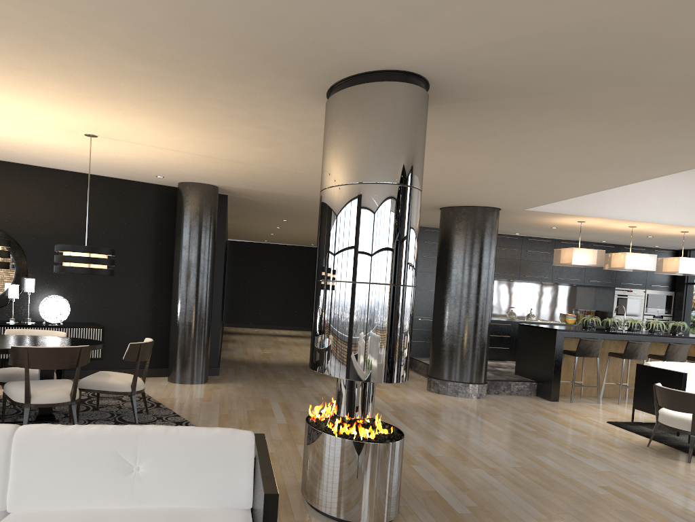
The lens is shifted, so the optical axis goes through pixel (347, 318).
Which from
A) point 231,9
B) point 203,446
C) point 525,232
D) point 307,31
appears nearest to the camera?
point 203,446

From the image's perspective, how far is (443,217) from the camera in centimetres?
883

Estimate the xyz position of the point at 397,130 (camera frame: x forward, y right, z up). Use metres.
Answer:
(3.52, 0.29, 1.10)

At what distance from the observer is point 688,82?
11.1 feet

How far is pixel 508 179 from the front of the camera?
6.48 m

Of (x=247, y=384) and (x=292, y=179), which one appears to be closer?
(x=292, y=179)

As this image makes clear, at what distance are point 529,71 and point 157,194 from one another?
627 centimetres

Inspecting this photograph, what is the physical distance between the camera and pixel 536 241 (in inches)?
471

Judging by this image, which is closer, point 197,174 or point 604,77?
point 604,77

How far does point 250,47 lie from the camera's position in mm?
3320

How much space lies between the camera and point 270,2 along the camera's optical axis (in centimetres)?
277

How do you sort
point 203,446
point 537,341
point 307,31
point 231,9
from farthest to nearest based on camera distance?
point 537,341, point 307,31, point 231,9, point 203,446

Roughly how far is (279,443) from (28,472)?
3.20m

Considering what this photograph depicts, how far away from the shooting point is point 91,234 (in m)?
8.00

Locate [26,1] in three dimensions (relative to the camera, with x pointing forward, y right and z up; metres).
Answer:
(2.93, -1.57, 1.55)

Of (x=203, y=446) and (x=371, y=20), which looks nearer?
(x=203, y=446)

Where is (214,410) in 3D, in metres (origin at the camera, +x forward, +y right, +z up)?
(6.65, -1.47, -1.02)

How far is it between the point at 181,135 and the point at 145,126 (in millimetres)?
355

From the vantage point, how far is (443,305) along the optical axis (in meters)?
8.77

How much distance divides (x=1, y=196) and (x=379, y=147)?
5919 millimetres

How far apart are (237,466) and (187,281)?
234 inches

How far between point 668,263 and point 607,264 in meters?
0.98

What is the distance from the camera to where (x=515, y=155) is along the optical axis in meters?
5.39
